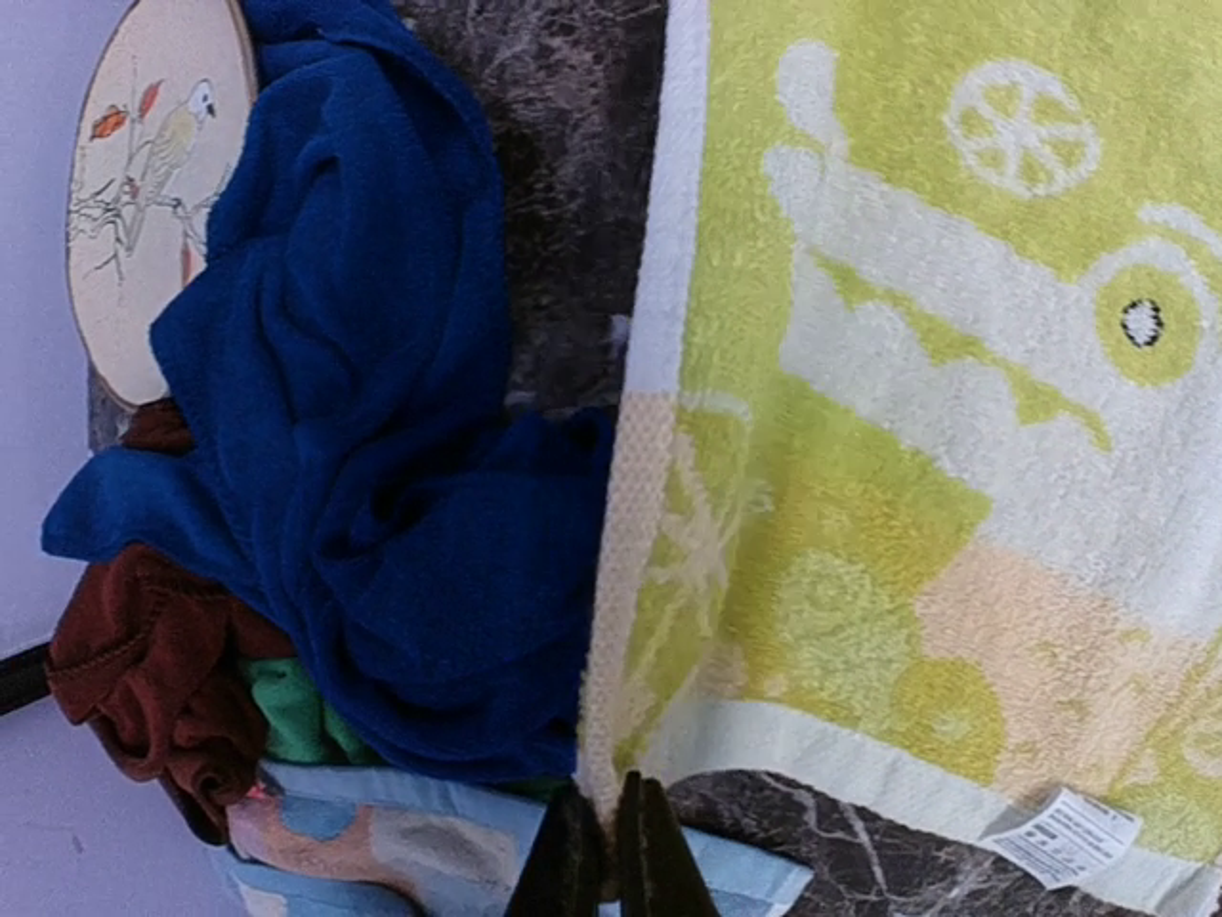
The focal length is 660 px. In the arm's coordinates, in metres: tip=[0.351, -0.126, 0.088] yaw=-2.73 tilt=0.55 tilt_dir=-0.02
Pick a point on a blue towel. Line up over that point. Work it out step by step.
Blue towel: at (358, 488)
Where the gripper would land: (740, 643)
Offset right in the image ≈ -0.098 m
Offset up in the image ≈ 0.033 m
Image right, in the arm's axes = (cos(yaw), sin(yaw)) = (cos(-2.73), sin(-2.73)) = (-0.916, -0.400)
Image up, in the arm's axes = (-sin(yaw), cos(yaw)) = (0.400, -0.916)
Move = offset right · image right + offset up · image up = -0.098 · (-0.916, -0.400) + 0.033 · (0.400, -0.916) = (0.103, 0.009) m
New position = tip + move = (0.351, -0.126) + (0.103, 0.009) = (0.454, -0.117) m
Distance to move = √(0.103² + 0.009²) = 0.103 m
Lined up already (within 0.02 m)? 0.103 ≥ 0.02, so no
